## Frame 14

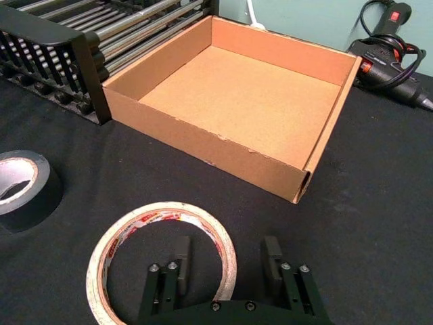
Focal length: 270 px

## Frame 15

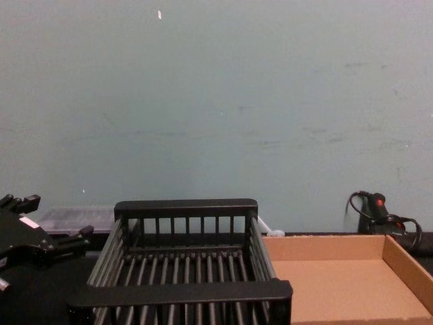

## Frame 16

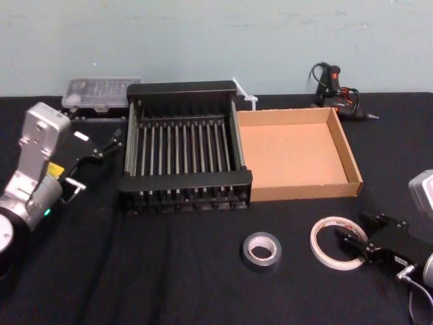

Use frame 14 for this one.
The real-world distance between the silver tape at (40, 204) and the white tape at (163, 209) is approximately 8.6 cm.
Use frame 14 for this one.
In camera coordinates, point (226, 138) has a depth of 20.2 cm.
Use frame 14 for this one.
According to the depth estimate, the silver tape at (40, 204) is 18.7 cm from the camera.
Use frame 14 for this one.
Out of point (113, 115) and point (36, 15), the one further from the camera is point (36, 15).
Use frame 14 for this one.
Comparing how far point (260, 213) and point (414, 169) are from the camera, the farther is point (414, 169).
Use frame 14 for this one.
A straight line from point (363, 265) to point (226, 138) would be 13.0 cm long.
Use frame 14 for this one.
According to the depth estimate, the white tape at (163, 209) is 19.5 cm from the camera.
